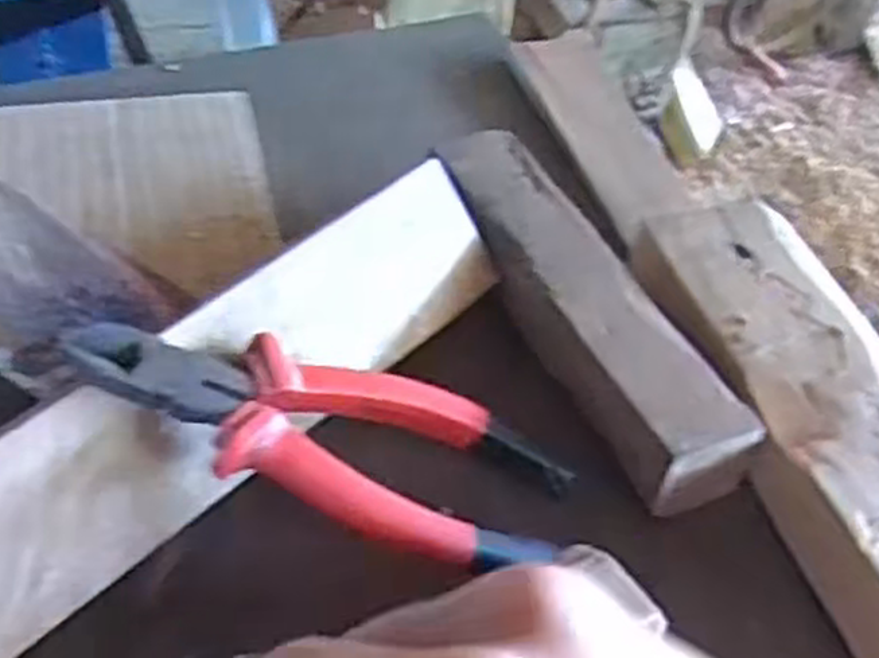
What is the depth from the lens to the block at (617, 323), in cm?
42.7
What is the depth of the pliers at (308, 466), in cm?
34.7
